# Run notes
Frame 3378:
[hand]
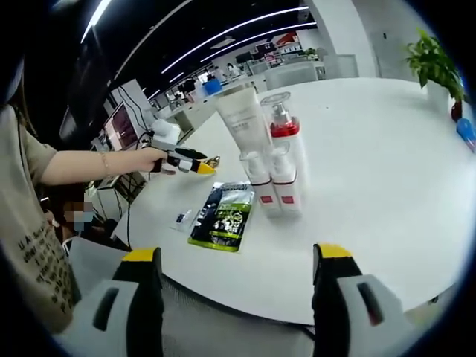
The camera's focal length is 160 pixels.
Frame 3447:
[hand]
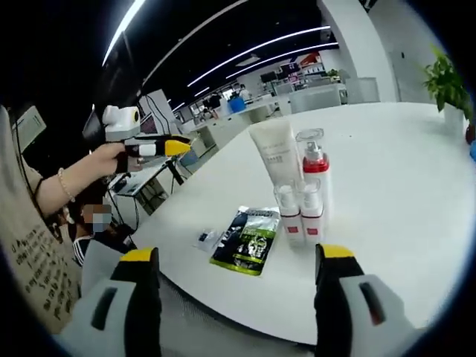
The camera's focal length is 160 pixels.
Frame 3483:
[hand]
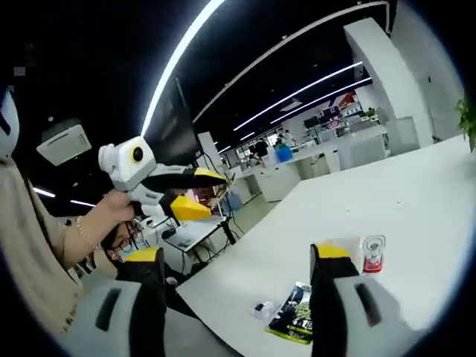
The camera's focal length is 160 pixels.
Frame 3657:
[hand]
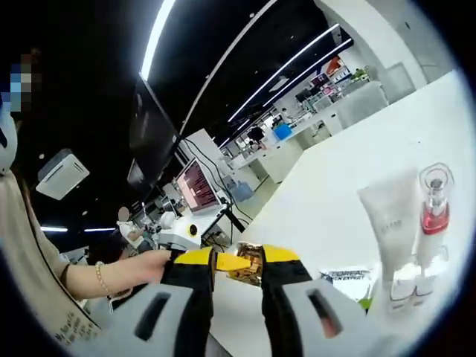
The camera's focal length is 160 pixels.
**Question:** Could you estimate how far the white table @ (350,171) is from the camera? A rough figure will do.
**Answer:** Approximately 0.44m.

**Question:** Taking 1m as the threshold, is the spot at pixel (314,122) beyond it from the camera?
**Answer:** yes

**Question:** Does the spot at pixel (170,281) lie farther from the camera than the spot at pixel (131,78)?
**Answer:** no

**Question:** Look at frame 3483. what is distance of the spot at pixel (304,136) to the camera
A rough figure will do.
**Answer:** The depth is 5.01m.

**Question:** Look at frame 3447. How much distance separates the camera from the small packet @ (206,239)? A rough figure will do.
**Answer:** Somewhere near 0.34m.

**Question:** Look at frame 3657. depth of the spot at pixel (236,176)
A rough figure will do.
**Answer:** Looks like 3.80m.

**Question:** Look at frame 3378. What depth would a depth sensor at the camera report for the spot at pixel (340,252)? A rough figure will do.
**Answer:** Approximately 0.08m.

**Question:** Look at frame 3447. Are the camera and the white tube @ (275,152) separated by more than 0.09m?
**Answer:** yes

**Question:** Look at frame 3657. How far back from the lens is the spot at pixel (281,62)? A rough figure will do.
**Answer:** It's about 3.31m away.

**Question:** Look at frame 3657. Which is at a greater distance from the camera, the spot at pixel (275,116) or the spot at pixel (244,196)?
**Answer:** I think the spot at pixel (275,116).

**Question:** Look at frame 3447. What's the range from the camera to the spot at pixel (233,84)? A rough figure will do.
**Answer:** That's 4.86m.

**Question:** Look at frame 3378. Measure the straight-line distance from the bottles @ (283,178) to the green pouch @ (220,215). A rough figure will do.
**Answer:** Looks like 0.16m.

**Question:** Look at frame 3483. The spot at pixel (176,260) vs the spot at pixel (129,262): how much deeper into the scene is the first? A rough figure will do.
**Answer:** Close to 1.42m.

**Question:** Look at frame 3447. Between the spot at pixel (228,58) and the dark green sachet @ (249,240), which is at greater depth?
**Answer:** The spot at pixel (228,58) is further away.

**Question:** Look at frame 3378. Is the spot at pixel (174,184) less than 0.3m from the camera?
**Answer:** no

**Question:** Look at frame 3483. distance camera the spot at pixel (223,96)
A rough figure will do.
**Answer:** It's about 3.29m away.

